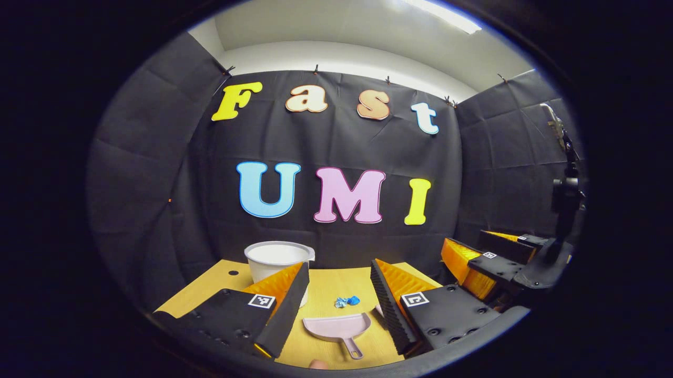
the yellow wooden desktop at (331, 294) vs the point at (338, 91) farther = The point at (338, 91)
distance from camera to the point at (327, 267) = 794 mm
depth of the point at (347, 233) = 795 mm
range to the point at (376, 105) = 836 mm
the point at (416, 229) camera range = 825 mm
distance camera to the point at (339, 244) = 792 mm
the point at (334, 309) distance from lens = 457 mm
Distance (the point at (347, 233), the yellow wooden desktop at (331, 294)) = 345 mm
